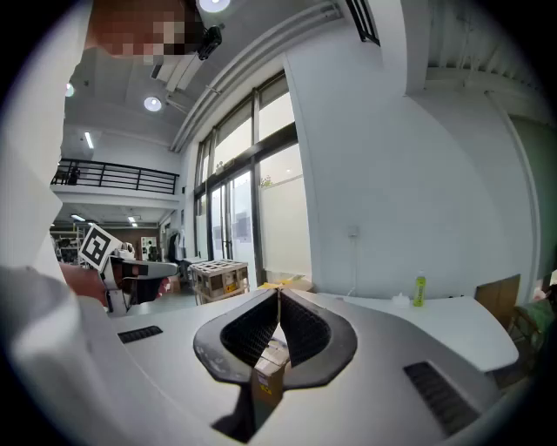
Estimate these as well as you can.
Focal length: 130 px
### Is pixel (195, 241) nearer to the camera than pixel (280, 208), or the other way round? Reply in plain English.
In the depth comparison of pixel (280, 208) and pixel (195, 241), the closer one is pixel (280, 208).

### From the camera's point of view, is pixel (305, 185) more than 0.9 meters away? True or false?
True.

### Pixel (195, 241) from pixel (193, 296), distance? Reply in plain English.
The estimated distance from pixel (193, 296) to pixel (195, 241) is 1.59 meters.

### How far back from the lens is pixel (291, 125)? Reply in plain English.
In camera coordinates, pixel (291, 125) has a depth of 1.55 meters.

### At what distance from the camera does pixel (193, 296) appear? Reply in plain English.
Seen from the camera, pixel (193, 296) lies at a depth of 2.27 meters.

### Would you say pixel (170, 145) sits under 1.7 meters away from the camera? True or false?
False.

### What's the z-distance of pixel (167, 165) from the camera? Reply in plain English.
In this image, the depth of pixel (167, 165) is roughly 3.90 meters.

